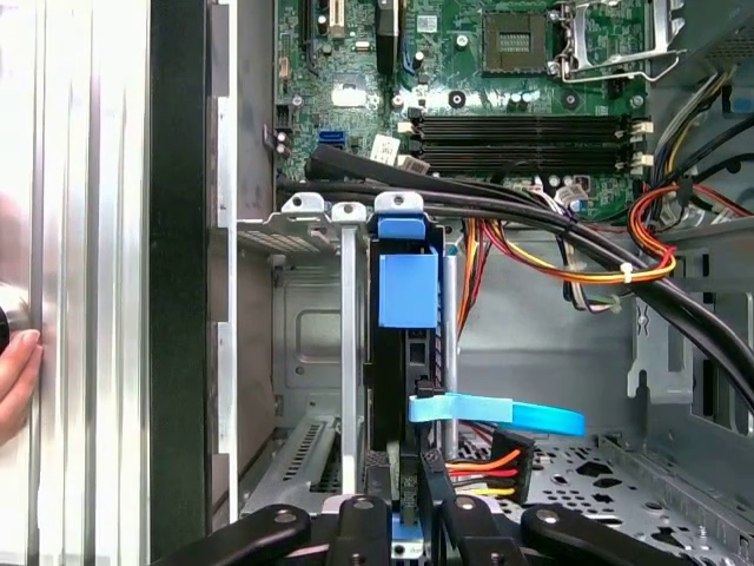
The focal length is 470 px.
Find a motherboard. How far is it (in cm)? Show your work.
Location: (473, 100)
Edge pixels: (277, 70), (637, 119)
Apparent span = √((637 - 277)² + (119 - 70)²) = 363 px
True span ≈ 23.7 cm
Depth = focal length · true span / apparent span = 470 · 23.7 / 363 = 30.7 cm
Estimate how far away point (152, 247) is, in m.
0.150
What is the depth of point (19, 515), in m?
0.324
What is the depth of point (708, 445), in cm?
25.0
